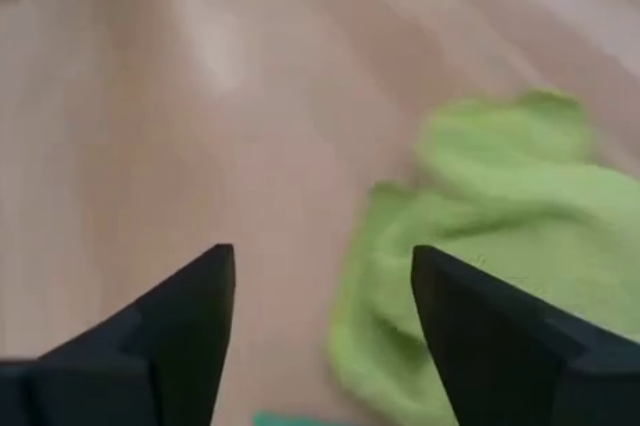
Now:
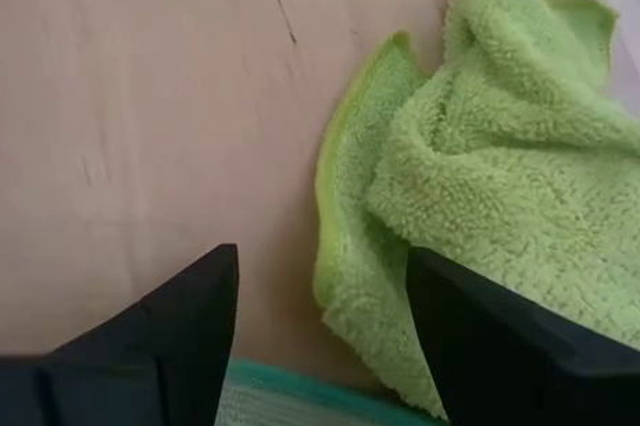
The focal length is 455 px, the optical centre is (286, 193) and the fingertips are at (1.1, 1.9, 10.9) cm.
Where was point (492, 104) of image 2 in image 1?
[444, 213]
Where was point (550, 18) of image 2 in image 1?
[503, 124]
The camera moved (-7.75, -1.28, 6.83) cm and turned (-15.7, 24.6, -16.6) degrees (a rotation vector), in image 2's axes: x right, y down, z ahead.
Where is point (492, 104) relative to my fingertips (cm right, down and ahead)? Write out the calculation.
Same point in image 1: (444, 213)
Lens distortion: small
Corrected for the turn = (444, 213) rotated by (15.7, -24.6, 16.6) degrees = (251, 104)
Parallax in x = 251 − 492 = -241 px
Pixels from centre = 251 − 286 = -35 px
Depth = (focal length × move right − pixels from centre × move ahead) / parallax = (455 × (-7.75) − (-35) × 6.83) / (-241) = (-3526.25 − (-239.05)) / (-241) = -3287.2 / (-241) = 13.6 cm
Right of the camera = (x − centre x) × depth / focal length = (492 − 286) × 13.6 / 455 = 6.2 cm
Down from the camera = (y − centre y) × depth / focal length = (104 − 193) × 13.6 / 455 = -2.7 cm
Offset = (right, down, depth) − fingertips = (6.2, -2.7, 13.6) − (1.1, 1.9, 10.9) = (5.1, -4.6, 2.7) cm
Between the fingers? no
